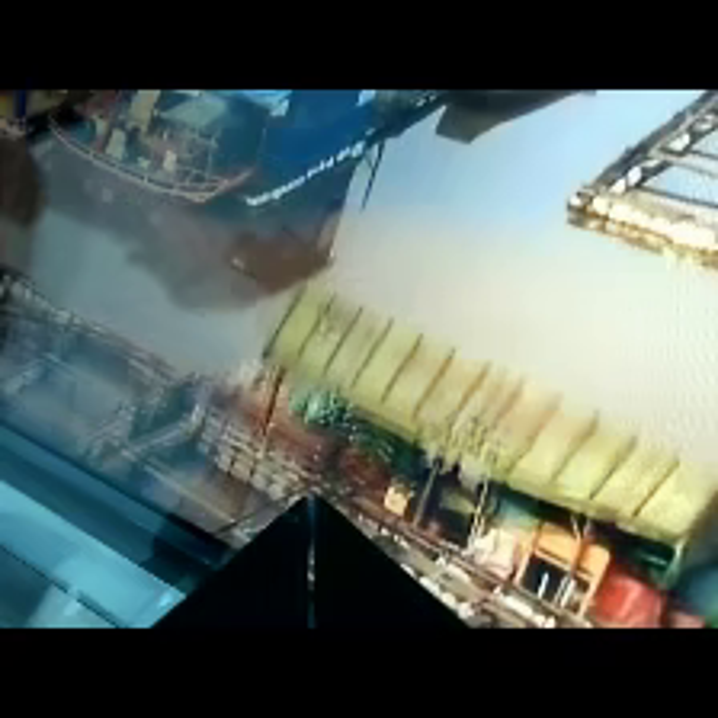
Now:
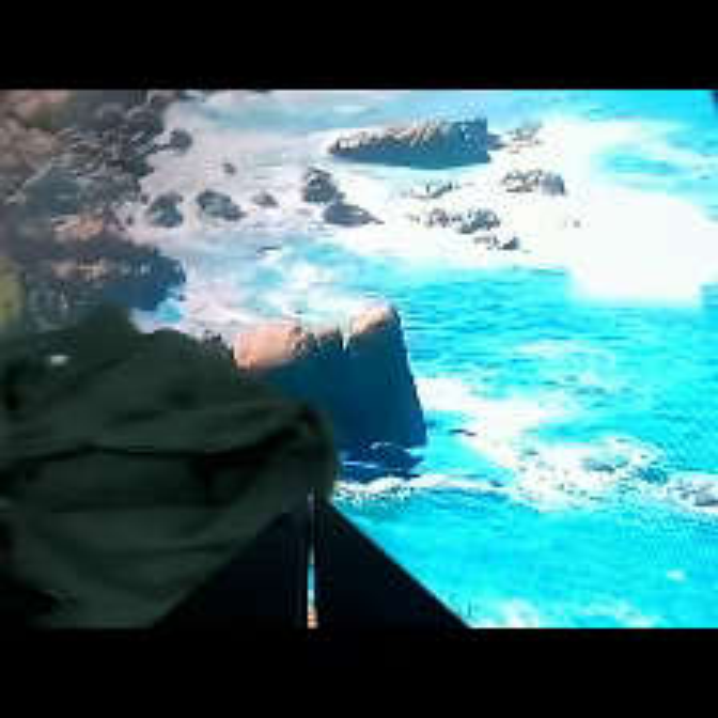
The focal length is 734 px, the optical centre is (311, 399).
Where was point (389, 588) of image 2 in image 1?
on the gripper
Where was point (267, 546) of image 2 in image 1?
on the gripper
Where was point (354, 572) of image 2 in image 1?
on the gripper
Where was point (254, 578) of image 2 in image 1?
on the gripper
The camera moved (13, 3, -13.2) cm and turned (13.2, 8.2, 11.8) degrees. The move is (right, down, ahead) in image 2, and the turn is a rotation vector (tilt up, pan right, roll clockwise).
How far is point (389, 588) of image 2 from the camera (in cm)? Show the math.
Same point in image 1: it moves with the camera, so can't triangulate
Depth: about 13.8 cm
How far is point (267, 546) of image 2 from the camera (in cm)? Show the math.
Same point in image 1: it moves with the camera, so can't triangulate
Depth: about 15.9 cm
